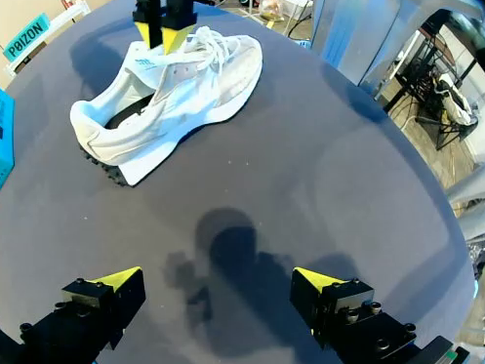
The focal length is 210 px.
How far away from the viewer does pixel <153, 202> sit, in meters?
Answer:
0.237 m
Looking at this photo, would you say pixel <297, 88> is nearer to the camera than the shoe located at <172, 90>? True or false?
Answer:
False
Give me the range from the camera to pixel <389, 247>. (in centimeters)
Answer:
23.0 cm
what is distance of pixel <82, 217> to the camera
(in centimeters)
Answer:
22.4 cm
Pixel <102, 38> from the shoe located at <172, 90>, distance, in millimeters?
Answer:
490 mm
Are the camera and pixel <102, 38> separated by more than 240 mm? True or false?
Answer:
True
